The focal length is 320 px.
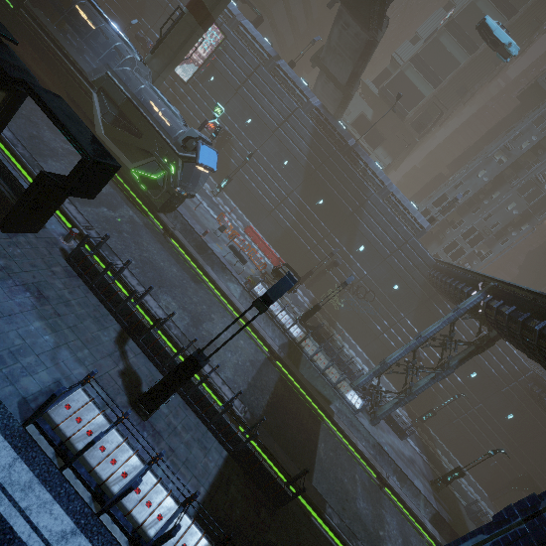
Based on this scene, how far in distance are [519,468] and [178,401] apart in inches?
1569

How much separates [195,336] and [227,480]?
701 cm

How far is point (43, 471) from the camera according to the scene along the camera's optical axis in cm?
664

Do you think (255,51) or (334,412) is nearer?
(334,412)

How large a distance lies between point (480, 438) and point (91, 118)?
44.4m

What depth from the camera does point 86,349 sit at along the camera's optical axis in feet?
30.4

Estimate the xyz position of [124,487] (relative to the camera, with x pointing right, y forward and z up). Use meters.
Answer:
(-3.17, 7.03, -4.61)

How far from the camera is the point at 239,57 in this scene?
33.7 metres

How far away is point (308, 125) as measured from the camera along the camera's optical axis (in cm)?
3292

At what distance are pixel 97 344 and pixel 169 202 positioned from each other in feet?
39.6

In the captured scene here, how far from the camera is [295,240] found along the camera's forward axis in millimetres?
34808

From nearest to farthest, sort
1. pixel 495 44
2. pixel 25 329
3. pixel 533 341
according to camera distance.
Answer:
pixel 25 329, pixel 533 341, pixel 495 44

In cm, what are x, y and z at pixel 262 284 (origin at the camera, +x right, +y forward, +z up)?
(-67, 2221, -79)

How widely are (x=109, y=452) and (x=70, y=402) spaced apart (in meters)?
1.40

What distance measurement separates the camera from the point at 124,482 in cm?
712

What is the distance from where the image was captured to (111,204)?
18.1m

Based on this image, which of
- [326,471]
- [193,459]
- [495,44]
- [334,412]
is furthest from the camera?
[495,44]

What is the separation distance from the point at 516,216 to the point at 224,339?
45497 mm

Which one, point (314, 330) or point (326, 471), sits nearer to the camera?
point (326, 471)

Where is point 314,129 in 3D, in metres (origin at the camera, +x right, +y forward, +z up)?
(4.36, 32.82, 14.94)

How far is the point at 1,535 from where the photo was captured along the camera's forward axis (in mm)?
5619

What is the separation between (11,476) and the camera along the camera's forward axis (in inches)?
246

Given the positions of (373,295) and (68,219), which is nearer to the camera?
(68,219)
